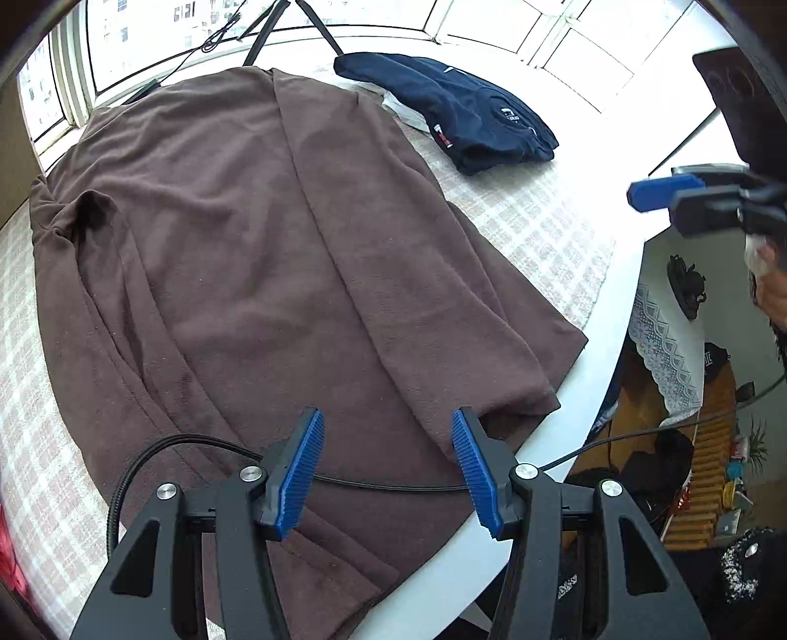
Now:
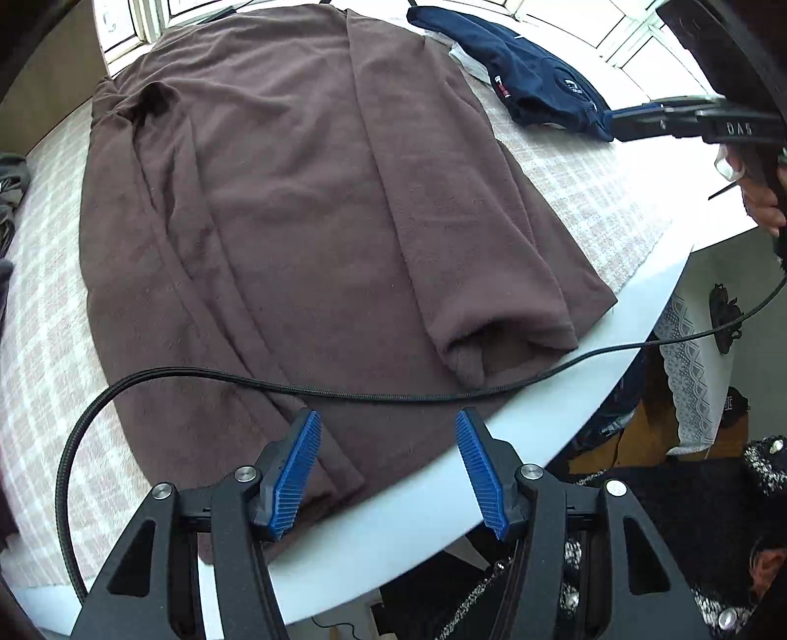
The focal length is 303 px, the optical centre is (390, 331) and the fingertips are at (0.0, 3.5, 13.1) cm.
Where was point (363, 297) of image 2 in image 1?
[356, 419]
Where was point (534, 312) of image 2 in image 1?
[519, 392]
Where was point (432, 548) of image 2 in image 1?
[453, 616]
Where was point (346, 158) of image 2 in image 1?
[304, 264]
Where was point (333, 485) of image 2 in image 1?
[375, 585]
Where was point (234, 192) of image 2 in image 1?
[200, 325]
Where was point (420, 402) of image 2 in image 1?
[427, 492]
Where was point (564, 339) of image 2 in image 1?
[548, 404]
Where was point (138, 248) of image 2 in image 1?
[123, 409]
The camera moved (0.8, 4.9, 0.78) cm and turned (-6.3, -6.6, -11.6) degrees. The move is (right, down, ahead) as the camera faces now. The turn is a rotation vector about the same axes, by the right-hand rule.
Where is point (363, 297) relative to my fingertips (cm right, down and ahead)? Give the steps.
Match in image 1: (356, 419)
Lens distortion: small
With the camera's turn undone = (356, 419) rotated by (6.3, 6.6, 11.6) degrees = (378, 379)
Disparity in y = 379 − 297 = 82 px
Pixels from centre = 379 − 331 = 48 px
Depth = (focal length × move down − pixels from centre × move ahead) ÷ disparity = (303 × 4.9 − 48 × 0.78) ÷ 82 = (1484.7 − 37.44) ÷ 82 = 1447.26 ÷ 82 = 17.6 cm
Right of the camera = (x − centre x) × depth ÷ focal length = (363 − 390) × 17.6 ÷ 303 = -1.6 cm
Down from the camera = (y − centre y) × depth ÷ focal length = (297 − 331) × 17.6 ÷ 303 = -2.0 cm
From the fingertips = (right, down, depth) − fingertips = (-1.6, -2.0, 17.6) − (0.0, 3.5, 13.1) = (-1.6, -5.5, 4.5) cm
Would the fingertips close on that exact spot? no
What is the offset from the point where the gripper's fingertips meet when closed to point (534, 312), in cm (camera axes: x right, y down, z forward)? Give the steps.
Match in image 1: (519, 392)
Lens distortion: too large to triangulate
Estimated depth ≈ 17.9 cm
Right of the camera ≈ 9.3 cm
Down from the camera ≈ -1.2 cm
From the fingertips = (right, down, depth) − fingertips = (9.3, -1.2, 17.9) − (0.0, 3.5, 13.1) = (9.3, -4.7, 4.8) cm
Would the fingertips close on that exact spot? no
